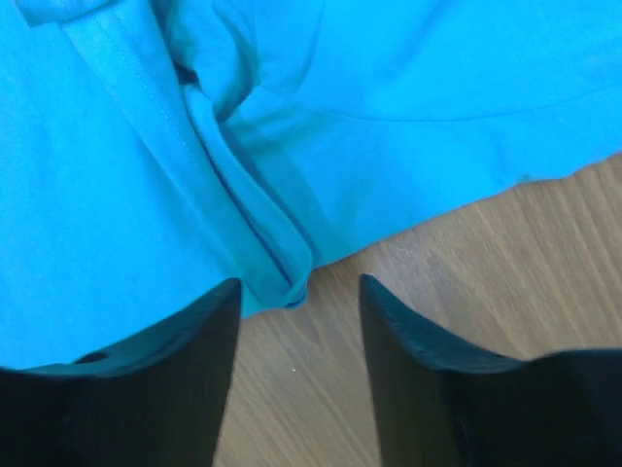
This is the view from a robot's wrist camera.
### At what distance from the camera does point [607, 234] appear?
About 186 mm

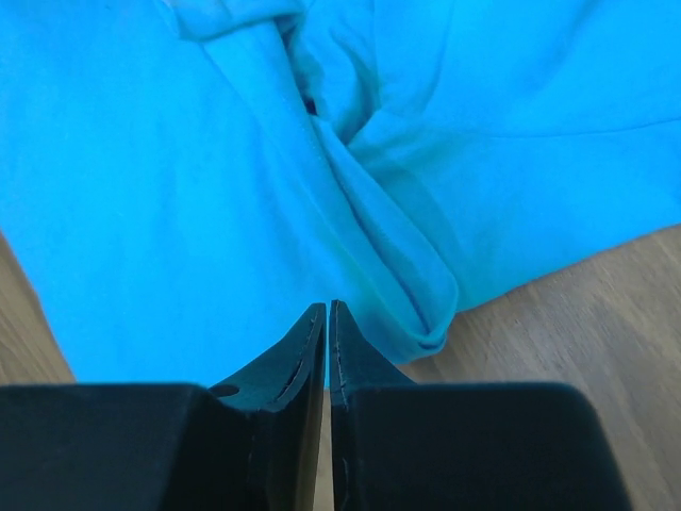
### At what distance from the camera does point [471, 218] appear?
About 161 mm

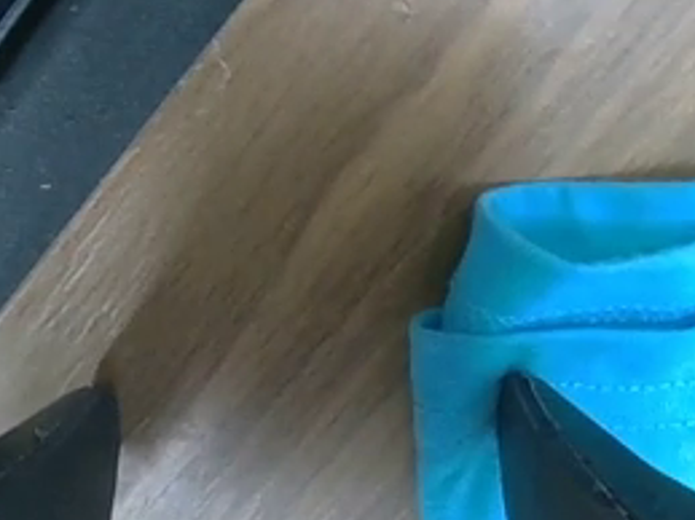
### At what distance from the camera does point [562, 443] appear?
About 115 mm

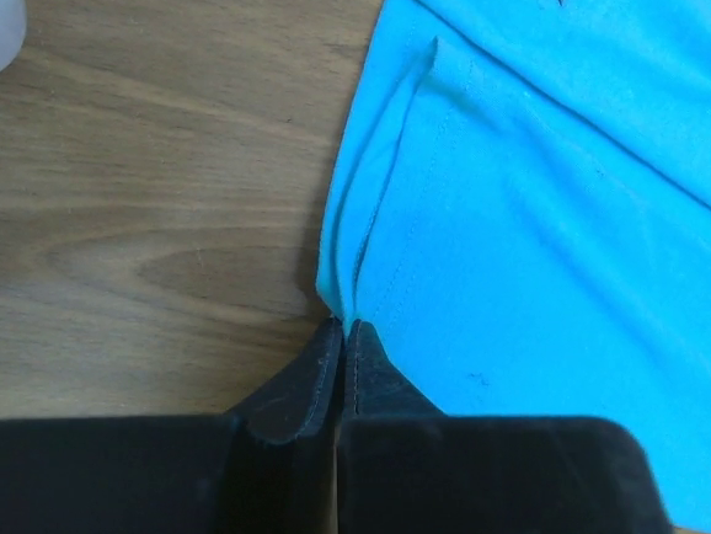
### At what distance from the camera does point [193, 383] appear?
About 141 mm

